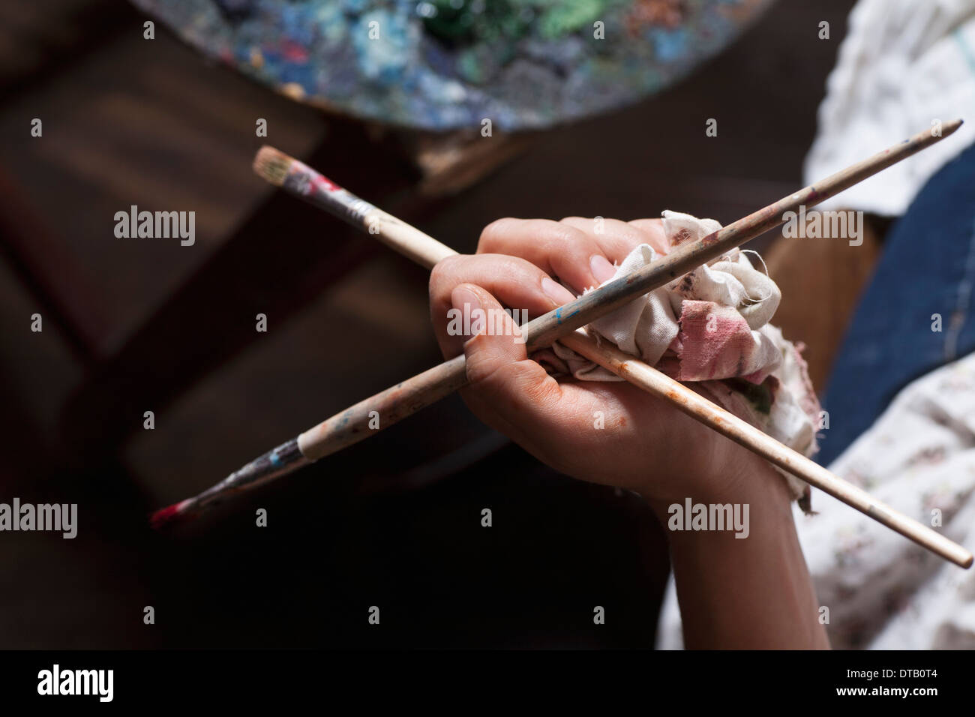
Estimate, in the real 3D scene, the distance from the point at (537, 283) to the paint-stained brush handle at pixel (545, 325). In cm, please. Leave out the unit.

1.7

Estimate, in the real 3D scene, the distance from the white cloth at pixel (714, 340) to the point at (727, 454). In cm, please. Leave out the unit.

5.9

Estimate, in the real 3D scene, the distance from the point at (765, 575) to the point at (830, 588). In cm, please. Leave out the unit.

11.0

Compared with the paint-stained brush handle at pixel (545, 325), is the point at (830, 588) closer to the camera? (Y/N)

N

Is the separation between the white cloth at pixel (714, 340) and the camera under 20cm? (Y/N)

N

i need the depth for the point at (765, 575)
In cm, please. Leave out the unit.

48.9

